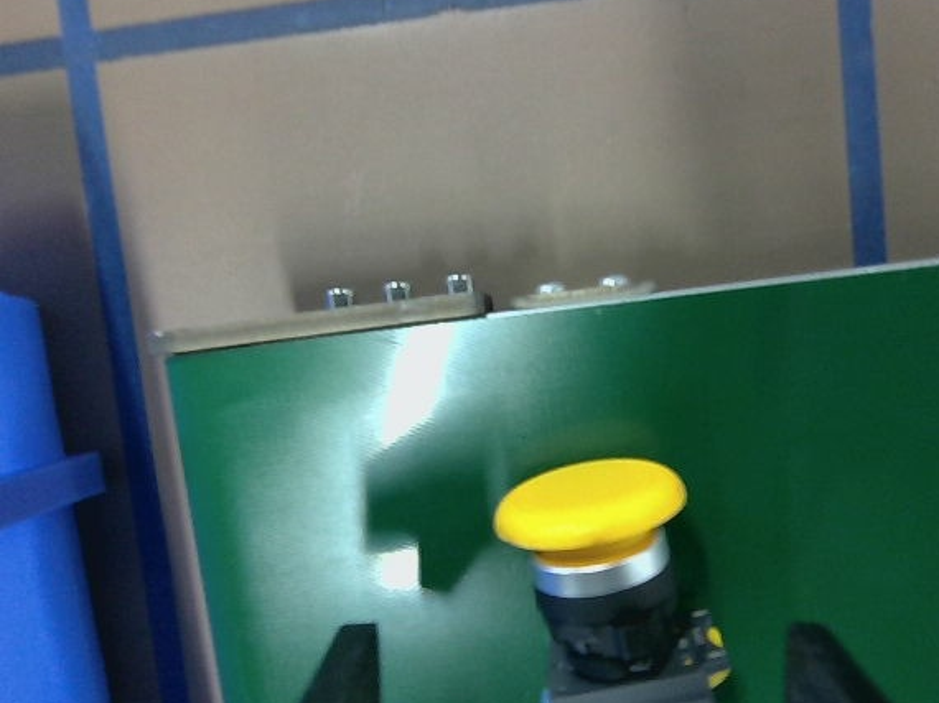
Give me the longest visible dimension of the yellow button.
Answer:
~1.7 inches
